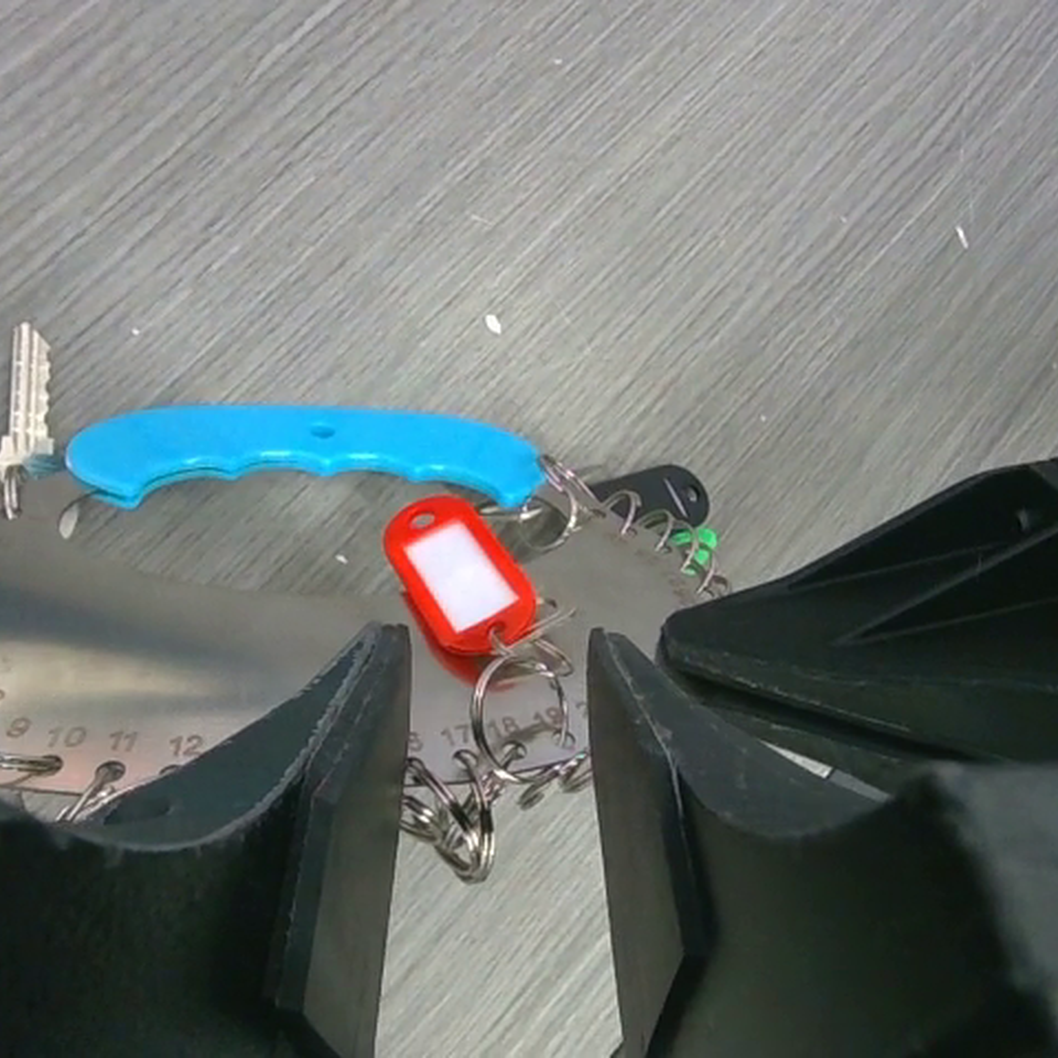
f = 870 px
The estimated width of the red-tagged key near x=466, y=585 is 23 millimetres.
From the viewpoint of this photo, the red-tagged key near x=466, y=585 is 182 millimetres away.
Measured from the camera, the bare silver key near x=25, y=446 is 208 millimetres away.
